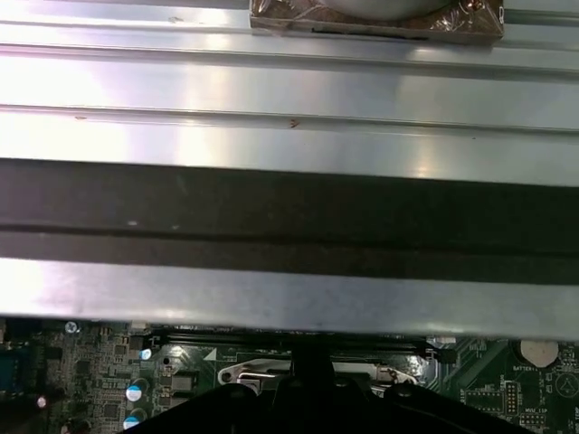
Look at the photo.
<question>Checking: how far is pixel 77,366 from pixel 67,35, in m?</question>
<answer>That's roughly 0.200m.</answer>
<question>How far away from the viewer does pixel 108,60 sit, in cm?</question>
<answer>It's 22.6cm away.</answer>
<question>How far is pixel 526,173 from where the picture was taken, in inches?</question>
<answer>Close to 8.7in.</answer>
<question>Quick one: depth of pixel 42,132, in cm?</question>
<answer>That's 22.2cm.</answer>
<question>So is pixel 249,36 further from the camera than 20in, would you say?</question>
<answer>No</answer>
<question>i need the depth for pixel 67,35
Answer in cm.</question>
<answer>About 22.6cm from the camera.</answer>
